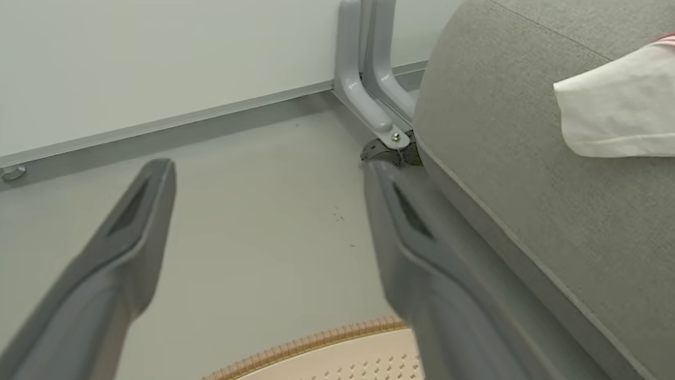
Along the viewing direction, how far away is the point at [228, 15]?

About 69.3 cm.

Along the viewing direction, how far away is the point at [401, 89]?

About 87.0 cm.

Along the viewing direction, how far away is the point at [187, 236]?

About 67.5 cm.

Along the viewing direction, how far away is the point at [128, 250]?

About 7.7 cm.

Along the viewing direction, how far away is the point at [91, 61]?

About 62.9 cm.

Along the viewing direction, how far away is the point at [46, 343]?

About 6.1 cm.

